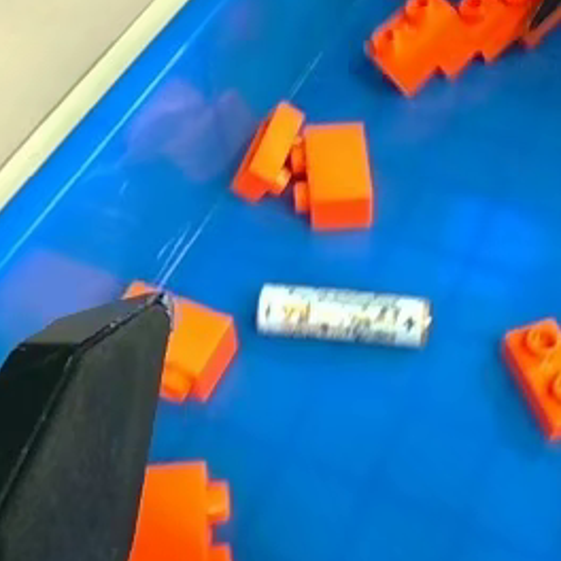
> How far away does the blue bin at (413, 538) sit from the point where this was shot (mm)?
197
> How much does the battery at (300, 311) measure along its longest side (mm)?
45
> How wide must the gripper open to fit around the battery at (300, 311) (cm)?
1.3
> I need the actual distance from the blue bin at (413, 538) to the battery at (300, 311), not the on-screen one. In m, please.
0.063
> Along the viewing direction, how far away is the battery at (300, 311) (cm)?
21.8
